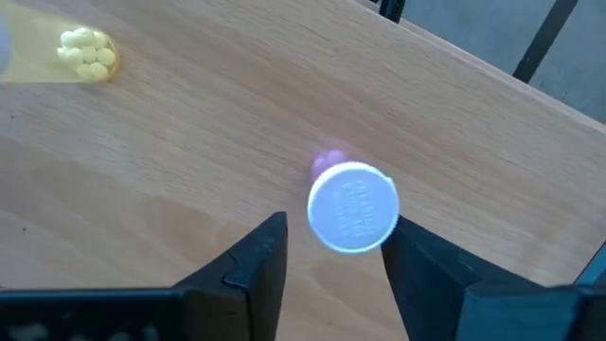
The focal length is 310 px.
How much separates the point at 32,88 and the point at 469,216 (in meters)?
0.218

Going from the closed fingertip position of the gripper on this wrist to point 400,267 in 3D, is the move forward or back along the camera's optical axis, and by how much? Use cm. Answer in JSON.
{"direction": "back", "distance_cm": 2.1}

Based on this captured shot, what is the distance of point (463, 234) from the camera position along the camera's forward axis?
6.40 inches

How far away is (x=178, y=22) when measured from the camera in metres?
0.131

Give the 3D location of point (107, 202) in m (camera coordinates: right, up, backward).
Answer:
(-0.100, -0.015, -0.150)

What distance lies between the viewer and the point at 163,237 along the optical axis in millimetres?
156

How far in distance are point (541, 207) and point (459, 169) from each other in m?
0.052

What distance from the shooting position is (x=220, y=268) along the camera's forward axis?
0.065 m

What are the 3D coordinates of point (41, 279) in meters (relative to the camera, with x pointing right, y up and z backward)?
(-0.141, -0.057, -0.159)

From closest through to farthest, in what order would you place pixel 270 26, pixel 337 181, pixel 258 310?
pixel 258 310, pixel 337 181, pixel 270 26

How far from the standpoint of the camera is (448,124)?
0.146 meters

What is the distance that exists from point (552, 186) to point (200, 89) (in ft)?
0.596

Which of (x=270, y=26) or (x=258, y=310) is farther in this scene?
(x=270, y=26)

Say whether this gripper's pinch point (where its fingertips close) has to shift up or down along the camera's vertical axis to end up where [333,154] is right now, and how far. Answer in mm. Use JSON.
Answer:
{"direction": "up", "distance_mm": 26}

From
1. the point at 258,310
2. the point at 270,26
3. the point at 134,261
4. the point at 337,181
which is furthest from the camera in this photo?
the point at 134,261

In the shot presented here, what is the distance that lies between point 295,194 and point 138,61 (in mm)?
94

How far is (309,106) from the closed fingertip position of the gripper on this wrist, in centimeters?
6.0

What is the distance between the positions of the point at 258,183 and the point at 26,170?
11.1 cm

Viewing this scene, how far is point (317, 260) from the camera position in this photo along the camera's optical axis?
0.535ft

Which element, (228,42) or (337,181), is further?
(228,42)

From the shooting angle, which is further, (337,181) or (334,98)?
(334,98)

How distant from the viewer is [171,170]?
14.8 centimetres

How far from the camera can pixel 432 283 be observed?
0.071 meters

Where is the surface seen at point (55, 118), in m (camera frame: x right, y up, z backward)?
(-0.118, 0.024, -0.141)

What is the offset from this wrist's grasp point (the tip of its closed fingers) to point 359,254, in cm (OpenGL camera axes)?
(1.6, -2.6, -5.4)

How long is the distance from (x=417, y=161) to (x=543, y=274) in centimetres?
10.3

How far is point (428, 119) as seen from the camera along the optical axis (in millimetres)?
145
